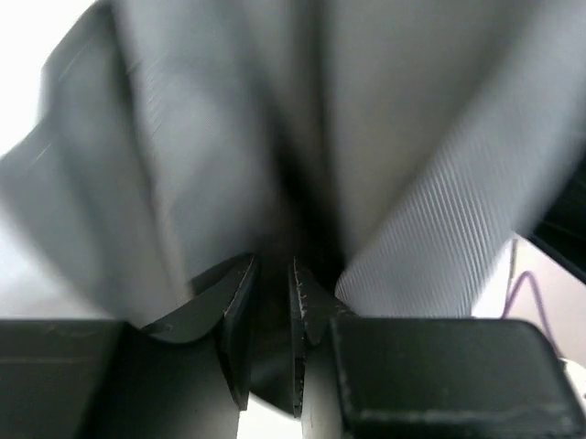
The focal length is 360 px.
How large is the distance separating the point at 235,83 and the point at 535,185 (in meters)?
0.10

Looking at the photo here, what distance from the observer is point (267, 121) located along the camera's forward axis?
13.9cm

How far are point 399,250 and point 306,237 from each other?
0.05m

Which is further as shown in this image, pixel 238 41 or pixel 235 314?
pixel 238 41

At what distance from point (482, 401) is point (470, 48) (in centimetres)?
9.1

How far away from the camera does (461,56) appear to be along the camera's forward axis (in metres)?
0.09

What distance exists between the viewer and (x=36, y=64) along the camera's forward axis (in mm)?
132

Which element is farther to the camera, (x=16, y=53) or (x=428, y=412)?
(x=16, y=53)

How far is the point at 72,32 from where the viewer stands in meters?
0.14

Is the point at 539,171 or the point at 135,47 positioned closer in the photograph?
the point at 539,171

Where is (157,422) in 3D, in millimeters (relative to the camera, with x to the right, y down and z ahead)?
(-18, 28, 50)

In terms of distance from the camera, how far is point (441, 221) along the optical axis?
92mm

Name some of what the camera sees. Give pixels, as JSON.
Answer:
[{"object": "clothing", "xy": [412, 183]}]

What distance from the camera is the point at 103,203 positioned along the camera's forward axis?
0.482 feet

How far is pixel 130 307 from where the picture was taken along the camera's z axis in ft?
0.54

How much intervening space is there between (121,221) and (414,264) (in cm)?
11.9

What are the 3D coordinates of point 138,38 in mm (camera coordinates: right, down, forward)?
(-49, -62, 119)

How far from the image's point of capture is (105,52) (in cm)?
13.7
